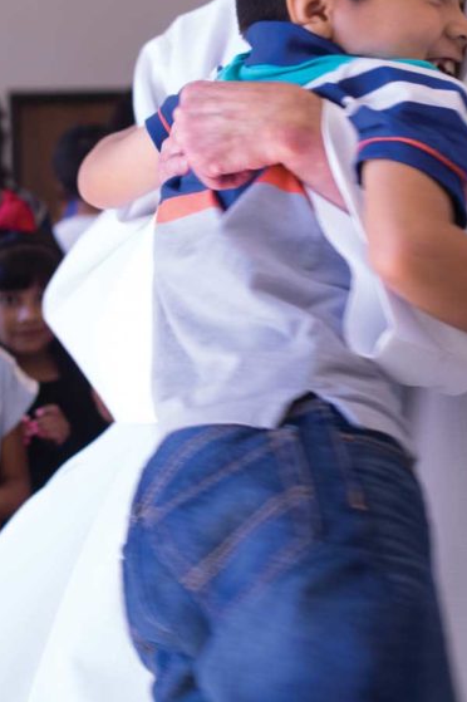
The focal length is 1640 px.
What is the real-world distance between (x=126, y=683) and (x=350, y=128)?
0.70 metres

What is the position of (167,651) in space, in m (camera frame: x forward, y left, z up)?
(1.33, 0.05, -0.24)

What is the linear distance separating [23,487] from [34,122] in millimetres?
6879

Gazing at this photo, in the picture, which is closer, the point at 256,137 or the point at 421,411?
the point at 256,137

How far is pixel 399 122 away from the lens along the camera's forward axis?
1245 millimetres

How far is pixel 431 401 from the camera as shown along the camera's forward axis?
1.57 metres

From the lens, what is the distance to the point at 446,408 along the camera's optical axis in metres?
1.58

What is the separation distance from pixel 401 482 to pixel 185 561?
6.9 inches

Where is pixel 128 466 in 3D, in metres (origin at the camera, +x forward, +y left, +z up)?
(1.77, 0.11, -0.12)

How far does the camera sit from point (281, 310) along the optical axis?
130 centimetres

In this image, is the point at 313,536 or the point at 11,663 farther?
the point at 11,663

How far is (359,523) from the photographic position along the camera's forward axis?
1195 mm

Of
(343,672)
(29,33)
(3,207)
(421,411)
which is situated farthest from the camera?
(29,33)

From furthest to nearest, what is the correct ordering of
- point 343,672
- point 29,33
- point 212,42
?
point 29,33 > point 212,42 > point 343,672

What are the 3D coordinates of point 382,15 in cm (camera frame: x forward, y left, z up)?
(136, -12, 28)

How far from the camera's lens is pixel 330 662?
45.6 inches

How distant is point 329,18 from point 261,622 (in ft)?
1.71

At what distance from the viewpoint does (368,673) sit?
115cm

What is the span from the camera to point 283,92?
1336 millimetres

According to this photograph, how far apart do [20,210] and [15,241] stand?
0.39 meters

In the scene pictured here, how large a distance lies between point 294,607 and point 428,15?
517 millimetres

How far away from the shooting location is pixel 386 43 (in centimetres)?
136

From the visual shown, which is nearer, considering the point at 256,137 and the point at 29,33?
the point at 256,137
